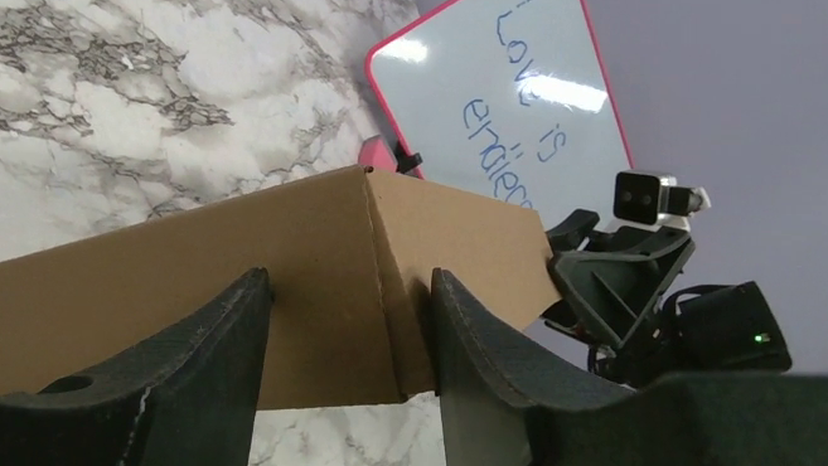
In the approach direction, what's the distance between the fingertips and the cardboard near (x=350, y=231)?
1.0 centimeters
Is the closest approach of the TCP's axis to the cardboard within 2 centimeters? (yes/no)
yes
